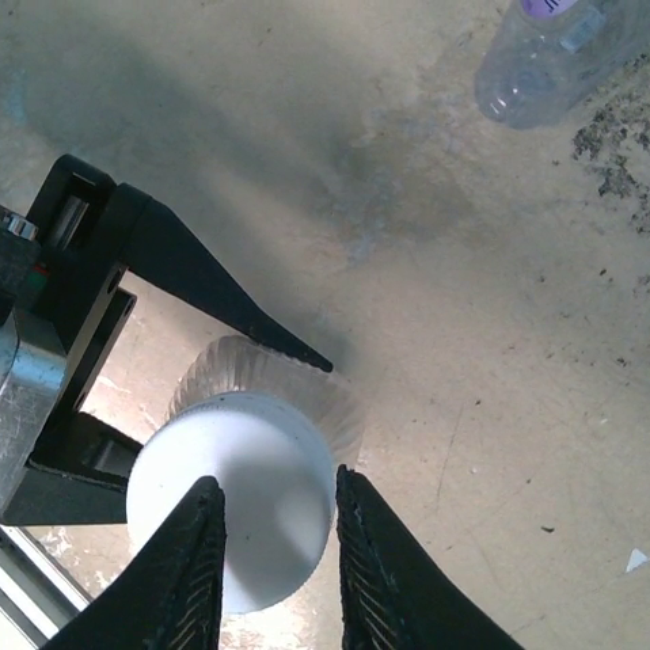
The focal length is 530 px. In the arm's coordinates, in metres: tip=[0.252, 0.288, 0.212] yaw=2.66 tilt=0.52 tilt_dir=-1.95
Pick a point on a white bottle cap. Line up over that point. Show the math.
White bottle cap: at (249, 508)
Where the gripper would land: (282, 502)
Offset right in the picture ≈ -0.006 m
Offset up in the picture ≈ -0.002 m
Picture right, in the arm's axes = (cos(yaw), sin(yaw)) = (cos(2.66), sin(2.66)) = (-0.886, 0.463)
Picture up, in the arm's axes = (-sin(yaw), cos(yaw)) = (-0.463, -0.886)
Move = offset right × picture right + offset up × picture up = -0.006 × (-0.886, 0.463) + (-0.002) × (-0.463, -0.886) = (0.006, -0.001) m
Target = tip + move = (0.252, 0.288) + (0.006, -0.001) = (0.258, 0.287) m
Distance to move = √(0.006² + (-0.001)²) = 0.006 m
Lined up to begin with (within 0.02 m)? 0.006 < 0.02, so yes
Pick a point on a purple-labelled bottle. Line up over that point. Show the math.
Purple-labelled bottle: at (559, 54)
Where the gripper would land: (282, 502)
Offset right in the picture ≈ 0.142 m
Offset up in the picture ≈ 0.185 m
Picture right, in the arm's axes = (cos(yaw), sin(yaw)) = (cos(2.66), sin(2.66)) = (-0.886, 0.463)
Picture up, in the arm's axes = (-sin(yaw), cos(yaw)) = (-0.463, -0.886)
Move = offset right × picture right + offset up × picture up = 0.142 × (-0.886, 0.463) + 0.185 × (-0.463, -0.886) = (-0.211, -0.098) m
Target = tip + move = (0.252, 0.288) + (-0.211, -0.098) = (0.041, 0.190) m
Distance to move = √((-0.211)² + (-0.098)²) = 0.233 m
Lined up to begin with (within 0.02 m)? 0.233 ≥ 0.02, so no
